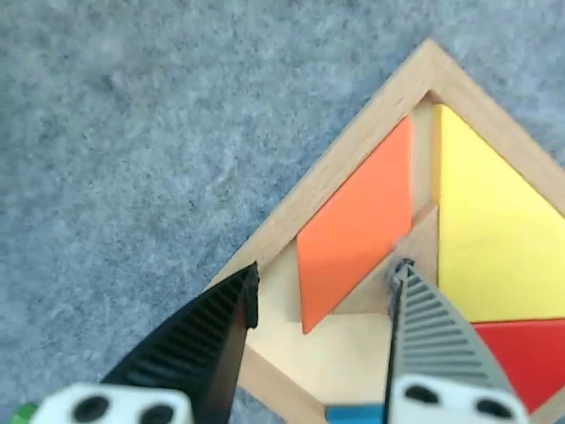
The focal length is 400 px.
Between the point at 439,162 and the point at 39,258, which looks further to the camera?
the point at 39,258

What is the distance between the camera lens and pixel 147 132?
0.128m

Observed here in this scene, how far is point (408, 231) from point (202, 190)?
0.220ft

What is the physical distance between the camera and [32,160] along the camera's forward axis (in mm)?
132

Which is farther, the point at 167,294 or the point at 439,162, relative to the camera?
the point at 167,294

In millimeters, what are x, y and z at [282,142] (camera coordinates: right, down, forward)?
(0, -22, 127)

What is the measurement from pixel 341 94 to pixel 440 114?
1.16 inches

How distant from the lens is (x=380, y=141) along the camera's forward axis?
118 mm

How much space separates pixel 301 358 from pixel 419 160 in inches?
3.13

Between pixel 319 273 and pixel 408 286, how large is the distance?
0.030 meters

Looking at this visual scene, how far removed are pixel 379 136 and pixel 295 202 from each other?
3.2 centimetres

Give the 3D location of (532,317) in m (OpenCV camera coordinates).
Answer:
(0.079, 0.033, 0.127)

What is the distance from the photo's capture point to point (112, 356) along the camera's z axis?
0.485ft

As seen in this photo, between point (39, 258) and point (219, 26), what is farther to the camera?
point (39, 258)

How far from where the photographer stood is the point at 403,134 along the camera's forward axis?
0.380ft

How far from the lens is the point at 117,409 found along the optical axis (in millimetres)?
71

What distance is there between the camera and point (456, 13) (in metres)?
0.116

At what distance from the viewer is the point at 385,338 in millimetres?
140

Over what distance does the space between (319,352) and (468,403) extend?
0.253ft

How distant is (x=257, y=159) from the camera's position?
129mm

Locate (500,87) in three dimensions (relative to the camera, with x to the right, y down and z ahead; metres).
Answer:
(0.065, -0.038, 0.120)
